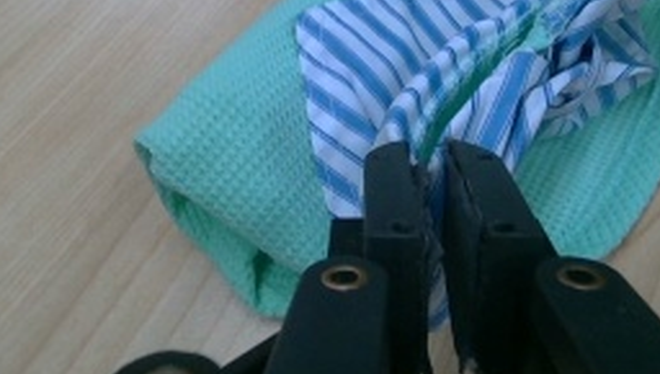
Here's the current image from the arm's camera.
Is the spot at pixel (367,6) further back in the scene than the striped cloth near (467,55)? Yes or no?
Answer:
yes
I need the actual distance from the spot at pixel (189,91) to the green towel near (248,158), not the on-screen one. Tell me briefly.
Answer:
About 0.029 meters apart.
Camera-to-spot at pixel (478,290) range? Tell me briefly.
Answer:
Roughly 0.074 meters.
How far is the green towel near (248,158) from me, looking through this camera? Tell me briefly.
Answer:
That's 0.136 meters.
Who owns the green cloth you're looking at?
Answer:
I can't tell from the photo.
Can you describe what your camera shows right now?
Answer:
My black gripper is at a blue and white striped cloth that lies on a folded green textured cloth, on a light wood-look surface.
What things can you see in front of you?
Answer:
A striped cloth, a green cloth, a wood-look surface and my gripper.
